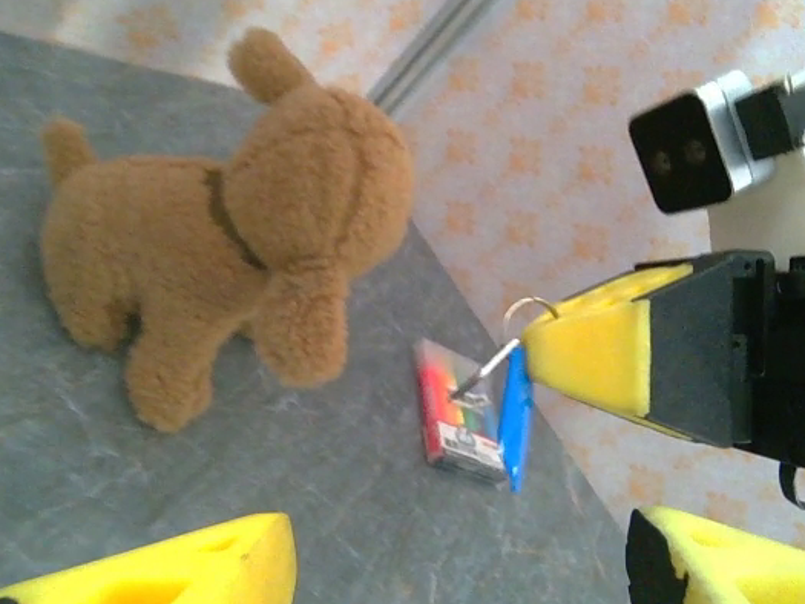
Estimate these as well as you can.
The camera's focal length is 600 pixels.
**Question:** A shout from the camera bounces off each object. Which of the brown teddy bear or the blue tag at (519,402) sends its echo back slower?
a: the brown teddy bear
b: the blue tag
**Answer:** a

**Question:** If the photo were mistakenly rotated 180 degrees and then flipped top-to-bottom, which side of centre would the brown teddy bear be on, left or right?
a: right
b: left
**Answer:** a

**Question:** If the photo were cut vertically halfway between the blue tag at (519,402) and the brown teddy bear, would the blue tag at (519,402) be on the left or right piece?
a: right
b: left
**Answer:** a

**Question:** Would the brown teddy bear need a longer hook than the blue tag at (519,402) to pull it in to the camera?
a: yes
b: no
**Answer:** a

